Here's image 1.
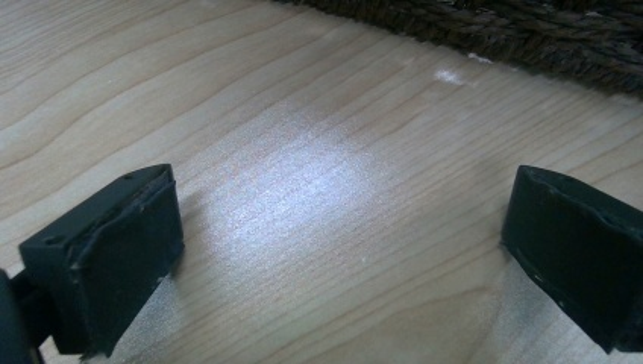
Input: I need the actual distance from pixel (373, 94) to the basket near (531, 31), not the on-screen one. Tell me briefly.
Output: Looks like 56 mm.
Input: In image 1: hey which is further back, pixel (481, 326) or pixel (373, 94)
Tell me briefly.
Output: I'd go with pixel (373, 94).
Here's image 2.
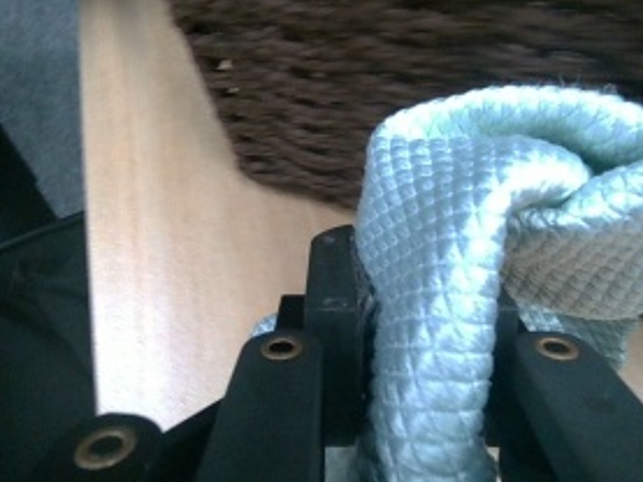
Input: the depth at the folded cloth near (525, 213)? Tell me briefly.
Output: 76 mm.
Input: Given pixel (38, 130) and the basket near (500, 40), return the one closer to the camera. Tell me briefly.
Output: The basket near (500, 40) is closer.
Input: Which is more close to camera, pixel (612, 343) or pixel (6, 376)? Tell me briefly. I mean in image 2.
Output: That's pixel (612, 343).
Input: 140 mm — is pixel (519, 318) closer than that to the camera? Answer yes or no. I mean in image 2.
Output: Yes.
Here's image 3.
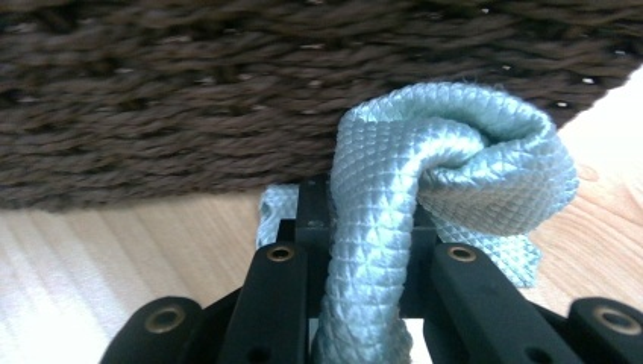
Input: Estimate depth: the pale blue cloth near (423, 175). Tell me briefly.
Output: Estimated at 77 mm.
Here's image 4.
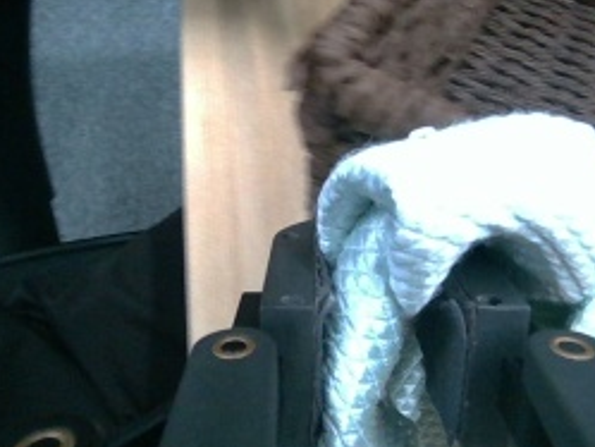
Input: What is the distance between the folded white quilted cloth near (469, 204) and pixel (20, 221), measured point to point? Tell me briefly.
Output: Roughly 444 mm in a straight line.
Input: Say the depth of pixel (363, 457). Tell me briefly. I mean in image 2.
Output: 72 mm from the camera.
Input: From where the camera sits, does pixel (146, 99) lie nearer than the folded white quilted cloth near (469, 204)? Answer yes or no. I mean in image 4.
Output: No.
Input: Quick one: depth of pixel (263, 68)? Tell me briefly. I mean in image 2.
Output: Its depth is about 138 mm.
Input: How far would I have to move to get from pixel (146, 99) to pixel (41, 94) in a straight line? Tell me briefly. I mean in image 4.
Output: I'd say 230 mm.
